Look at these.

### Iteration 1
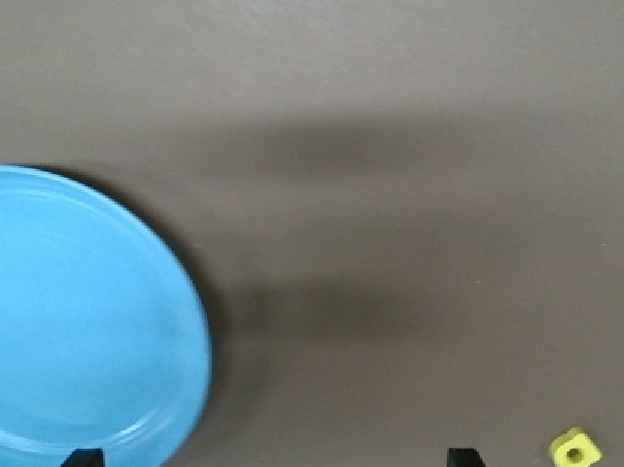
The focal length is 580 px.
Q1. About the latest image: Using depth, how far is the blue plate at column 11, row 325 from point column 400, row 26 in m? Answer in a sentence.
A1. They're about 0.267 metres apart.


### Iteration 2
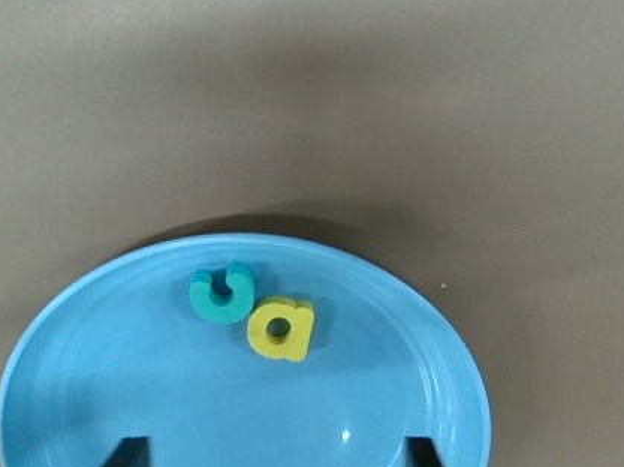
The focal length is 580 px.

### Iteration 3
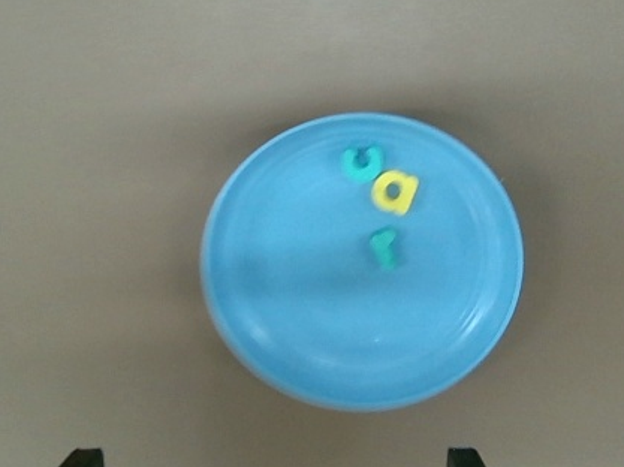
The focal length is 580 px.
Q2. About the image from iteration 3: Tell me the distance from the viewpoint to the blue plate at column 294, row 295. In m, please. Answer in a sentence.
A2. I'd say 0.387 metres.

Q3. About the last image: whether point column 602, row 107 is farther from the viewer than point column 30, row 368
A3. no

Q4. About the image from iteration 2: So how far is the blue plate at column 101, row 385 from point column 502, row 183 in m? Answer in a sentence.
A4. It comes to 0.181 metres.

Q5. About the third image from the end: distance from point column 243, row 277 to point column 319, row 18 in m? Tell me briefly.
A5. Roughly 0.141 metres in a straight line.

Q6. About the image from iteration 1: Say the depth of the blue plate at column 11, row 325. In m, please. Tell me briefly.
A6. About 0.327 metres.

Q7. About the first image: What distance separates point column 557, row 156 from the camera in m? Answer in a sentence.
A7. Its depth is about 0.303 metres.

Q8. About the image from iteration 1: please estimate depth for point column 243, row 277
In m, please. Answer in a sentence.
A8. Point column 243, row 277 sits about 0.321 metres away.

